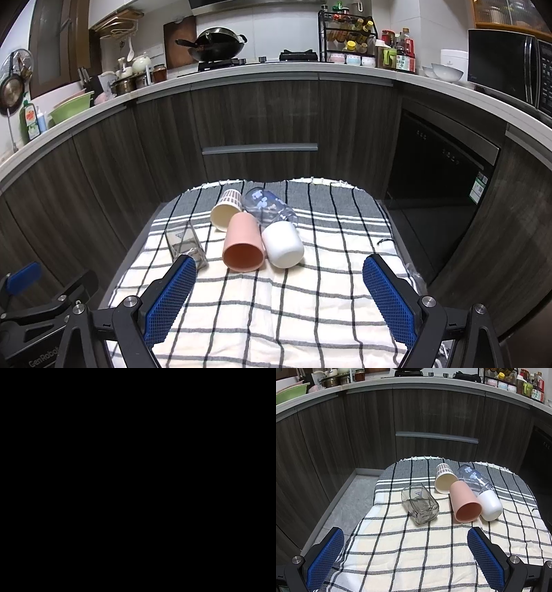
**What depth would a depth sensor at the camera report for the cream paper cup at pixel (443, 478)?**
43.6 cm from the camera.

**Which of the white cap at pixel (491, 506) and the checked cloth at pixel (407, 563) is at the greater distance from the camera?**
I think the white cap.

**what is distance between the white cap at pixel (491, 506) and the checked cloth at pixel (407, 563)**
About 24.7 cm, straight-line.

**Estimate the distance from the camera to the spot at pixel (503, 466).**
The spot at pixel (503, 466) sits about 103.9 cm away.

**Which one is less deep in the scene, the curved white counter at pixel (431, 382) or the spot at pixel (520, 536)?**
The spot at pixel (520, 536) is closer to the camera.

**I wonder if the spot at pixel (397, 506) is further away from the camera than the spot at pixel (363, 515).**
nope

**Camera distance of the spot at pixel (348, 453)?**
111.7 cm.

